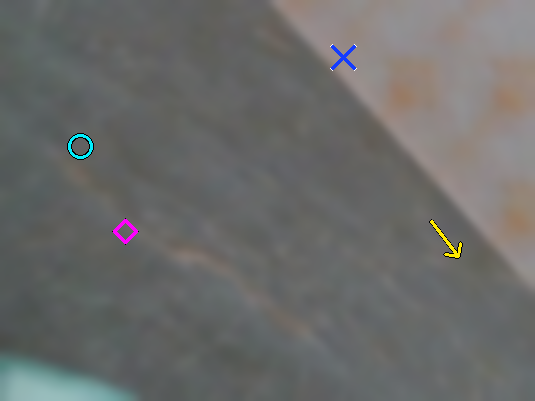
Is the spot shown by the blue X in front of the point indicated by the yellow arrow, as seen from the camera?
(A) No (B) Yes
(A)
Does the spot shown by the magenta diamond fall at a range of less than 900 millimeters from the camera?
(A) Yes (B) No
(A)
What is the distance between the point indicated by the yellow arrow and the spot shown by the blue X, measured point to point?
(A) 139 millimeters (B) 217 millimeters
(B)
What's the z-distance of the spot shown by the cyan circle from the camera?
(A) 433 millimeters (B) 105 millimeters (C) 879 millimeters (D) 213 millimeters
(A)
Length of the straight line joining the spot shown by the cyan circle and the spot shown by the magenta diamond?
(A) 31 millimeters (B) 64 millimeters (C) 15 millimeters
(B)
